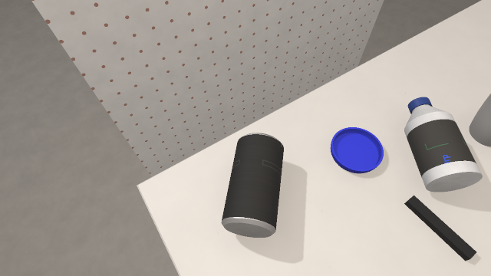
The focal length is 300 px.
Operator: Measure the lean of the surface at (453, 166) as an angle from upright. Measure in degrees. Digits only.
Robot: 67
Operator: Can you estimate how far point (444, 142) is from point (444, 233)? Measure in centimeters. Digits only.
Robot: 11
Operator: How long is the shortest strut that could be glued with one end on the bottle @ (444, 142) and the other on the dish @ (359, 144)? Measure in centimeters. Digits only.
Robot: 4
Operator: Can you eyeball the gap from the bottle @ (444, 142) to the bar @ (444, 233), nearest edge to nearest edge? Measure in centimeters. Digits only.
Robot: 2
